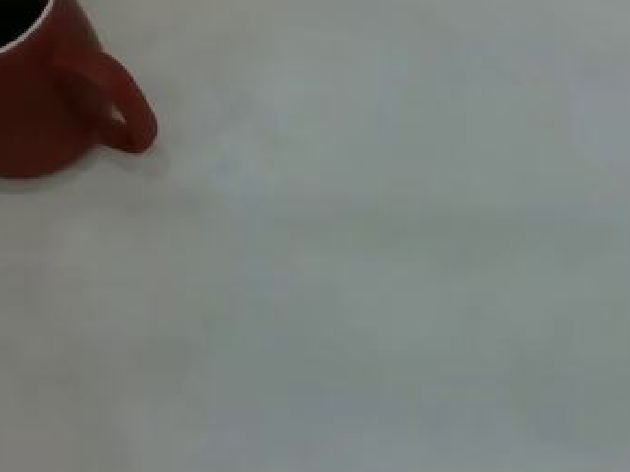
- What's the distance to point column 10, row 412 from the camera position (cm)? Leave out the unit.
= 51.8
- Report the point-to-point distance between point column 126, row 100 and point column 378, row 308. Answer in cm. Leave out the unit.
= 15.4
- Give me the direct distance from point column 293, row 183 to point column 260, row 367. Answer in cm. Leave out the unit.
= 10.5
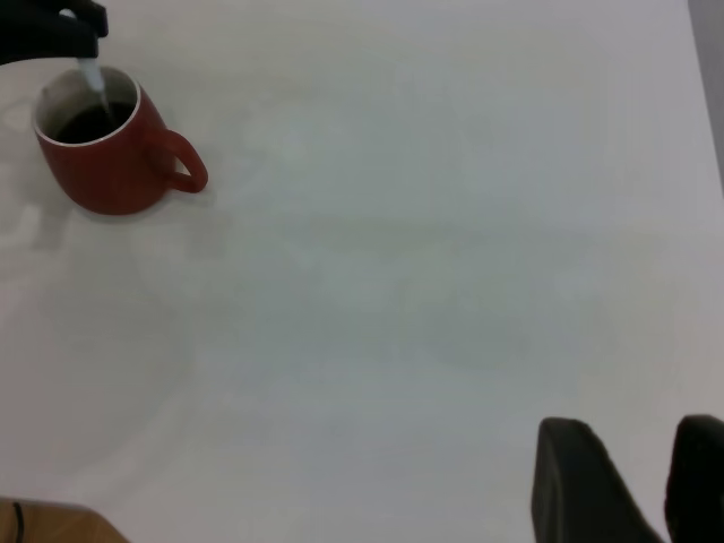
- What's the distance to point column 638, row 235 from the camera position (cm)? Leave out the unit.
= 55.4
- Report the point-to-point distance between point column 330, row 407 and point column 638, row 235. Answer in cm. Leave out the unit.
= 28.2
- Give me the direct distance from point column 526, row 126 to point column 42, row 129. Answer in cm. Leave out the unit.
= 39.5
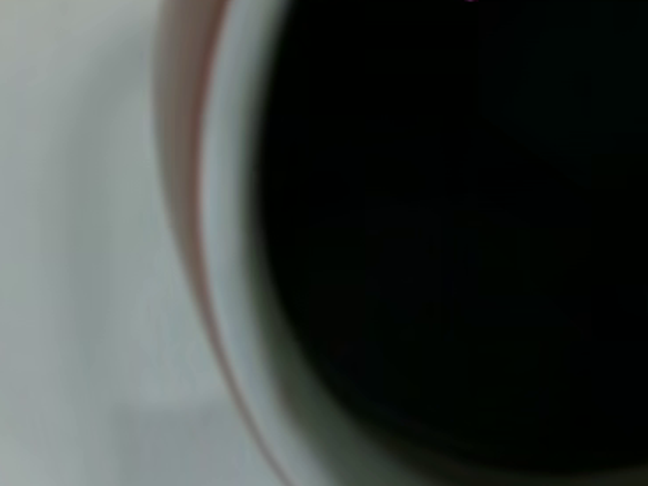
- What's the distance to point column 191, row 442 from the camera position (cm)? Leave out the unit.
= 18.5
- Report the point-to-point distance between point column 99, row 87 and point column 191, row 442. Answer in cm. Leave out the unit.
= 6.3
- Give me the direct distance from point column 48, row 13 to point column 92, row 478. Answer in cm. Leave out the unit.
= 7.9
